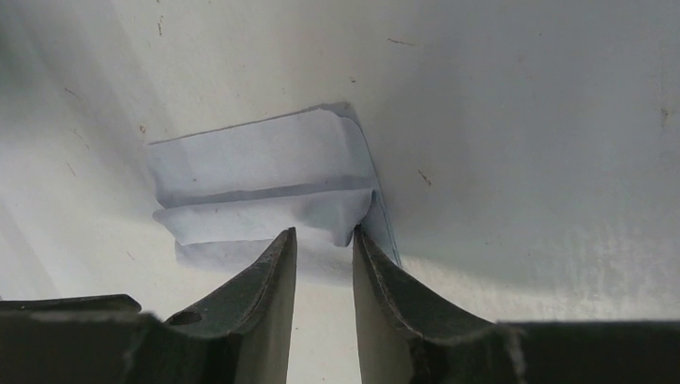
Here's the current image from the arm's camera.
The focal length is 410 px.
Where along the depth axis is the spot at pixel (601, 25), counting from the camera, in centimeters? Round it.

It's 9 centimeters away.

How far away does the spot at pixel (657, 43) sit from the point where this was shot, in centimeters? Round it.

Roughly 8 centimeters.

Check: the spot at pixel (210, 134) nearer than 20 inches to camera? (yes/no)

Yes

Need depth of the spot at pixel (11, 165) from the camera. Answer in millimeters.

Depth: 320 millimeters.

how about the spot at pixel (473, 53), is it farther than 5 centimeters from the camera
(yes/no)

Yes

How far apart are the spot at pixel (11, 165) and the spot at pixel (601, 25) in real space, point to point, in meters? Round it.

I get 0.40 meters.

